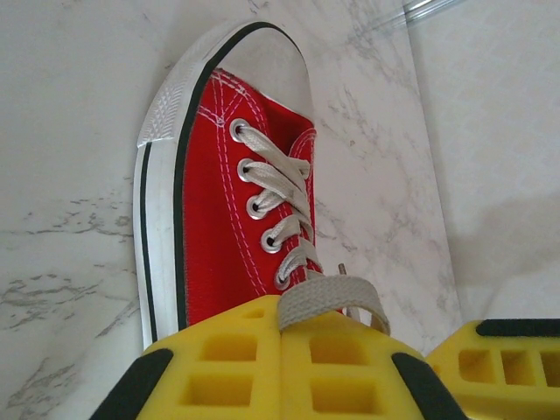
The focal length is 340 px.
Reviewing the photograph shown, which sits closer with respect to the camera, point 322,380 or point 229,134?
point 322,380

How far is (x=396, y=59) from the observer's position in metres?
0.582

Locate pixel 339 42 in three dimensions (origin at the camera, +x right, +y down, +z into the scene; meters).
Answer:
(0.065, -0.177, 0.362)

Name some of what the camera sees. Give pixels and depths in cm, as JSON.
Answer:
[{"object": "toe cap", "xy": [254, 60], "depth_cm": 14.7}]

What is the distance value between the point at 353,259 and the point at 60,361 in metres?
0.231

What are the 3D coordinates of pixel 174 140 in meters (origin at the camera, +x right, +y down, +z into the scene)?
(-0.038, -0.025, 0.126)

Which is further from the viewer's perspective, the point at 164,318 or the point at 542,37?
the point at 542,37

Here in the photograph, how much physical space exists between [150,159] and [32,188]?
0.038 meters

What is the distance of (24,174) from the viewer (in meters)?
0.106

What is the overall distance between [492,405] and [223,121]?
13.7 cm

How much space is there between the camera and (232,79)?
138 mm

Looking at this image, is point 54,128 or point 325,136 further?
point 325,136

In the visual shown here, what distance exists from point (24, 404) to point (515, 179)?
758 millimetres

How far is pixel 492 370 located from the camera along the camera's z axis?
0.112 metres

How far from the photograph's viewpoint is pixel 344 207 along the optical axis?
0.298 m

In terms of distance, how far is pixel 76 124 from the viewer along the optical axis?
0.401ft

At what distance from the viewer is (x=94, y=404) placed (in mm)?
111

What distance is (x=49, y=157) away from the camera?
113 mm
